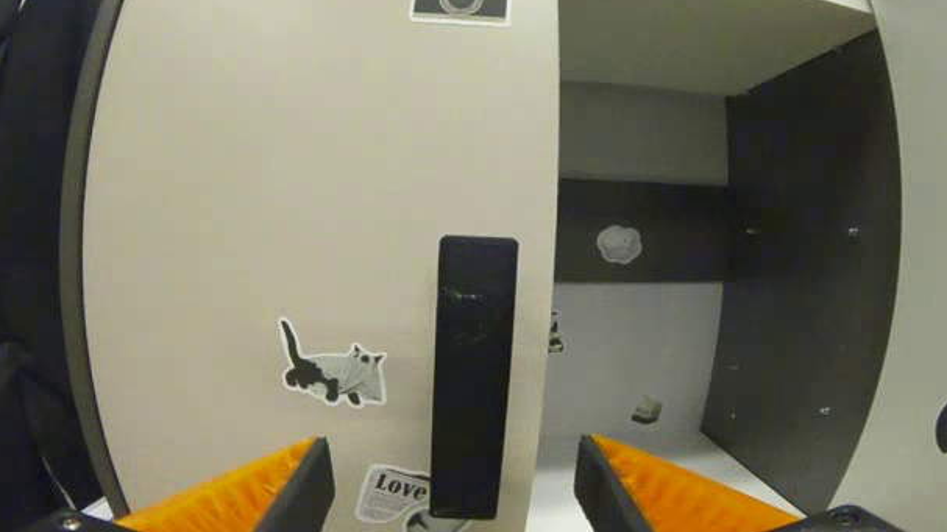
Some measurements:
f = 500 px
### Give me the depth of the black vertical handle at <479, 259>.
Approximately 18.6 cm.

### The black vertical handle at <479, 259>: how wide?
Maybe 3.0 cm.

